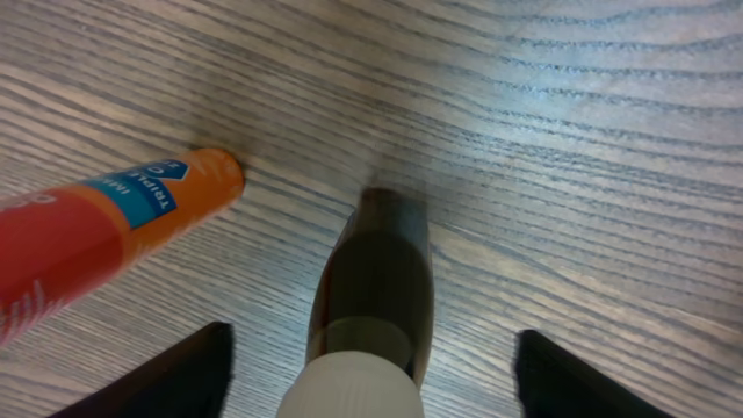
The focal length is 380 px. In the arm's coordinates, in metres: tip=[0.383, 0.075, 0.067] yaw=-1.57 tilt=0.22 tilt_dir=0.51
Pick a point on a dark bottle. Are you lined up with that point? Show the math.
Dark bottle: at (373, 308)
Where the gripper would land: (389, 243)
Error right in the image ≈ 0.001 m
Error up in the image ≈ 0.013 m (measured parallel to the ground, though from here the point appears below the landing spot)
Image right, in the arm's axes = (cos(yaw), sin(yaw)) = (cos(-1.57), sin(-1.57)) = (0.001, -1.000)
Image up, in the arm's axes = (-sin(yaw), cos(yaw)) = (1.000, 0.001)
Move = error right × image right + error up × image up = 0.001 × (0.001, -1.000) + 0.013 × (1.000, 0.001) = (0.013, -0.001) m
Goal = tip + move = (0.383, 0.075) + (0.013, -0.001) = (0.396, 0.074) m
Distance to move = √(0.013² + (-0.001)²) = 0.013 m
Lined up (within 0.02 m)? 0.013 < 0.02, so yes
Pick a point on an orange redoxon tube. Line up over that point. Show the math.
Orange redoxon tube: at (84, 226)
Where the gripper would land: (389, 243)
Error right in the image ≈ -0.068 m
Error up in the image ≈ 0.030 m
Image right, in the arm's axes = (cos(yaw), sin(yaw)) = (cos(-1.57), sin(-1.57)) = (0.001, -1.000)
Image up, in the arm's axes = (-sin(yaw), cos(yaw)) = (1.000, 0.001)
Move = error right × image right + error up × image up = -0.068 × (0.001, -1.000) + 0.030 × (1.000, 0.001) = (0.030, 0.068) m
Goal = tip + move = (0.383, 0.075) + (0.030, 0.068) = (0.413, 0.143) m
Distance to move = √(0.030² + 0.068²) = 0.074 m
Lined up before moving (within 0.02 m)? 0.074 ≥ 0.02, so no
